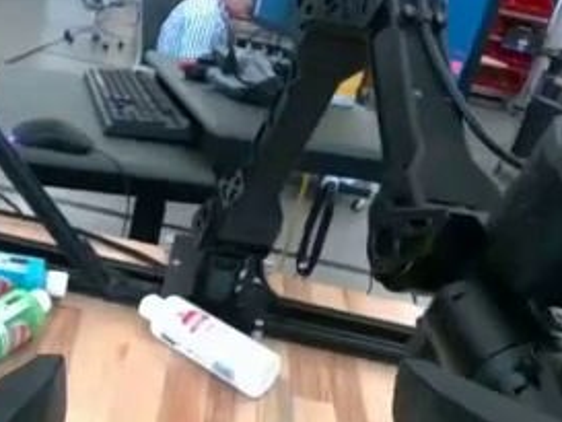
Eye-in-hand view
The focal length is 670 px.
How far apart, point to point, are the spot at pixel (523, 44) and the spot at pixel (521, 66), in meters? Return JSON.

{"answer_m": 0.171}

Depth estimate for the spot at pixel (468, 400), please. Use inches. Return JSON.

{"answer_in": 3.6}

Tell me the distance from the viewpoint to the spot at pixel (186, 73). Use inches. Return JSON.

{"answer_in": 53.0}

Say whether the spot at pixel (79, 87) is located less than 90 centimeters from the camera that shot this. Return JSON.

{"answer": false}

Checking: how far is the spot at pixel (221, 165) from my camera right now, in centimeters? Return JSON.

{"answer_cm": 108.5}

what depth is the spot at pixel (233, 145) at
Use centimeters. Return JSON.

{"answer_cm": 106.7}

